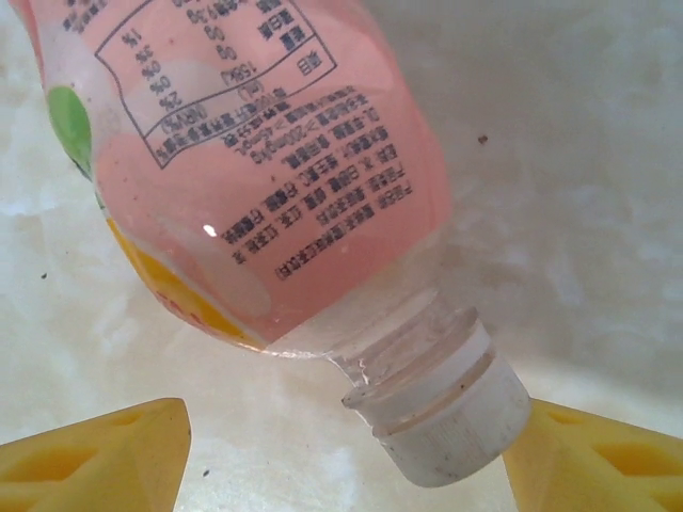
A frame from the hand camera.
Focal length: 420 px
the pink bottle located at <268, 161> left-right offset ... left 0.4 in
